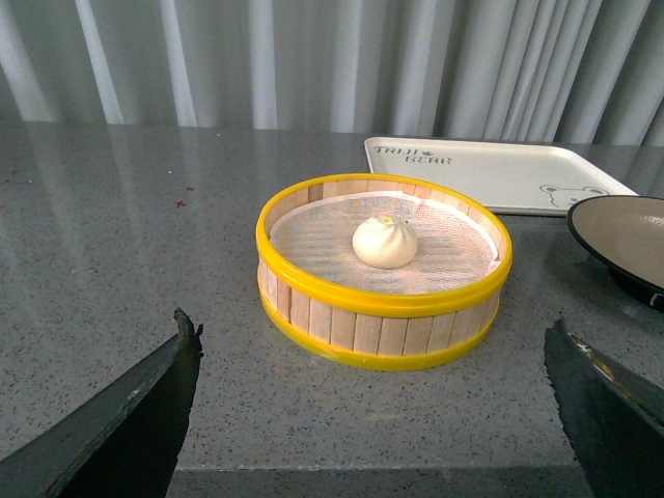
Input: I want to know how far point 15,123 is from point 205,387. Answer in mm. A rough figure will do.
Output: Roughly 782 millimeters in a straight line.
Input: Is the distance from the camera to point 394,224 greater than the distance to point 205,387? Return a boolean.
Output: true
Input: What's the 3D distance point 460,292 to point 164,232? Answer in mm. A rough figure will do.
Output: approx 324 millimeters
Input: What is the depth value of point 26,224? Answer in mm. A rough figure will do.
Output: Maybe 456 millimeters.
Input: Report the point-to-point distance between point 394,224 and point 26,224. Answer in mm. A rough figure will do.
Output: 405 millimeters or so.
